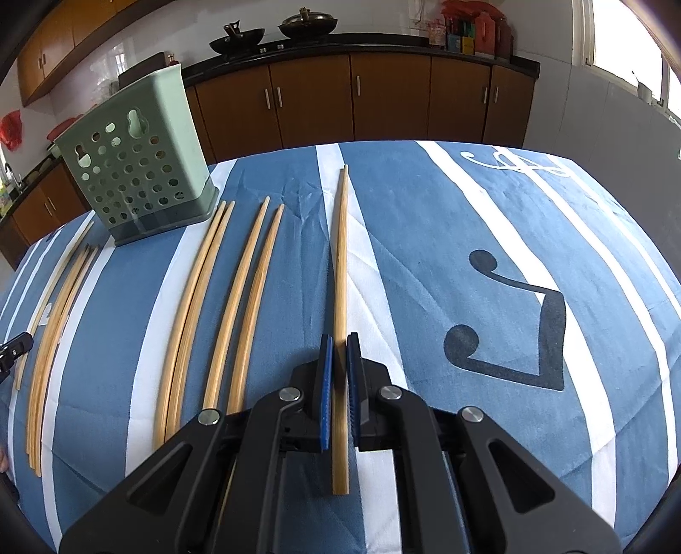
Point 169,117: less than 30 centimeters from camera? yep
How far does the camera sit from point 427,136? roughly 129.9 centimeters
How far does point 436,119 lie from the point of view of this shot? roughly 121.9 centimeters
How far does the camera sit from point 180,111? roughly 15.7 centimeters
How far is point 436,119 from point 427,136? roughly 11.9 centimeters
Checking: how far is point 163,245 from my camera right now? roughly 20.5 centimeters
